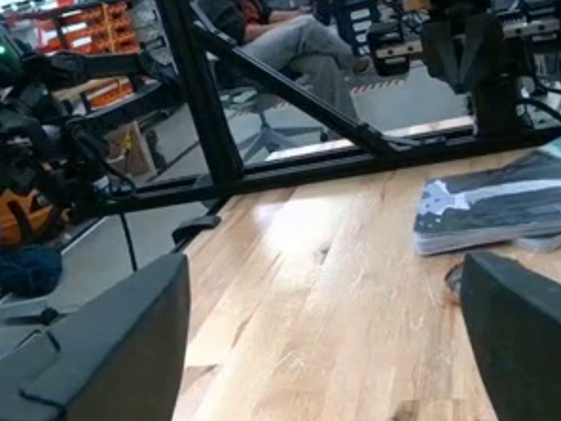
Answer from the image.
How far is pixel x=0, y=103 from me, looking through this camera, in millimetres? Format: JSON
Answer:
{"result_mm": 859}
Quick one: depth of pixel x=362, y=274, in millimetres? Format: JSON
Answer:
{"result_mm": 539}
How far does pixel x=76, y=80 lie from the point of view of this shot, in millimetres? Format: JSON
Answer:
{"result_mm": 920}
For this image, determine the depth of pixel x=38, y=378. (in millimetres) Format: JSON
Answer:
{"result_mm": 62}
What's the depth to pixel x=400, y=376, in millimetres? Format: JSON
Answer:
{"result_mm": 398}
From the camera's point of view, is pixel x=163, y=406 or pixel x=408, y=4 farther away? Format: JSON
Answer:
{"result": "pixel x=408, y=4"}
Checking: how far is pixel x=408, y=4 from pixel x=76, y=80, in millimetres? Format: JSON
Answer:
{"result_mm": 536}
